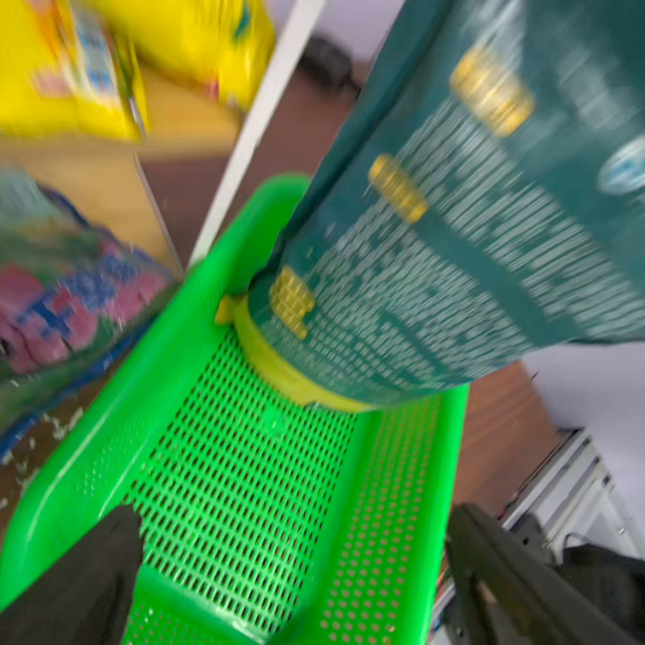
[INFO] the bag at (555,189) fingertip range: 15cm.
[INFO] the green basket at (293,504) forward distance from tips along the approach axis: 17cm.
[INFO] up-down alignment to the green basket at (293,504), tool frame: 21cm down.
